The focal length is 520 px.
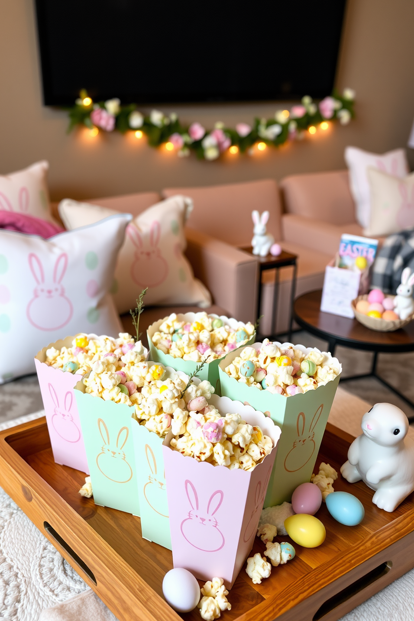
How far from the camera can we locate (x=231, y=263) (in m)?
2.07

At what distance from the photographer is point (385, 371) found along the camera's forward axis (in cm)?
218

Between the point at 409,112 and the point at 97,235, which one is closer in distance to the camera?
the point at 97,235

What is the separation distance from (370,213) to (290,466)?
7.56ft

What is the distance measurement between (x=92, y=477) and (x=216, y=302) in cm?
136

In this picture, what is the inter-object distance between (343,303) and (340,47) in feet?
6.77

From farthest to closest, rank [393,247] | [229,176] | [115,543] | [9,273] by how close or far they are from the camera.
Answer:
[229,176]
[393,247]
[9,273]
[115,543]

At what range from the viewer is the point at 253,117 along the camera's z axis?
2.96 m

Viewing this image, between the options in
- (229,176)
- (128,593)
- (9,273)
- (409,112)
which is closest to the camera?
(128,593)

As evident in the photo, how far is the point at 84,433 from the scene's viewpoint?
0.88 m

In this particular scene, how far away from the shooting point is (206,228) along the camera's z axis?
8.59 ft

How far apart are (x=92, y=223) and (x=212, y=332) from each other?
102 cm

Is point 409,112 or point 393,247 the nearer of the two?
point 393,247

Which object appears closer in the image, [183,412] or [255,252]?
[183,412]

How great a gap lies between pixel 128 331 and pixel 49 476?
34.5 inches

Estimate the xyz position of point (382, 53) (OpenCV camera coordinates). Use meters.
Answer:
(1.13, -1.65, 3.37)

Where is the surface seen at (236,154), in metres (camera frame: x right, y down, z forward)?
(0.17, -0.89, 2.97)

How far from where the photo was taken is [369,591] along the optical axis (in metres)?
0.87

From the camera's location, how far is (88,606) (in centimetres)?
83

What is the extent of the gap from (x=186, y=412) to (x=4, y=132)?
1867 mm

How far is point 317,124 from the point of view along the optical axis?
320 cm

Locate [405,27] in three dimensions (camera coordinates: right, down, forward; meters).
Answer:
(1.29, -1.84, 3.39)

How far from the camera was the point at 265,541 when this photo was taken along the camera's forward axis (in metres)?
0.86
